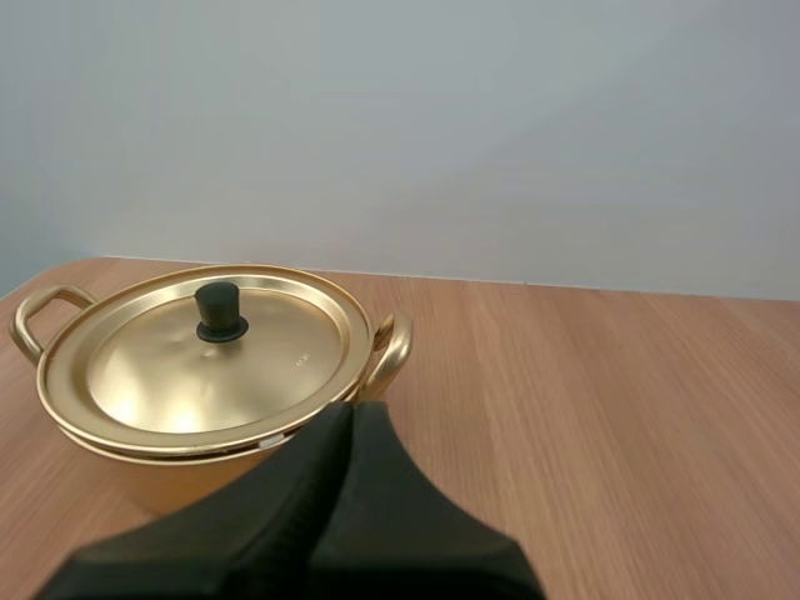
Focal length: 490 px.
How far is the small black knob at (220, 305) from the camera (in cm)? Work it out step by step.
True size ≈ 3.0 cm
Edge pixels: (219, 281), (223, 341)
Apparent size = sqrt((223 - 219)^2 + (341 - 281)^2) = 60 px
Depth = focal length * true size / apparent size = 490 * 3.0 / 60 = 24.5 cm
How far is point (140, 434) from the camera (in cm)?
19.8
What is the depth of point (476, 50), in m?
0.395
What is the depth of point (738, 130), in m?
0.425
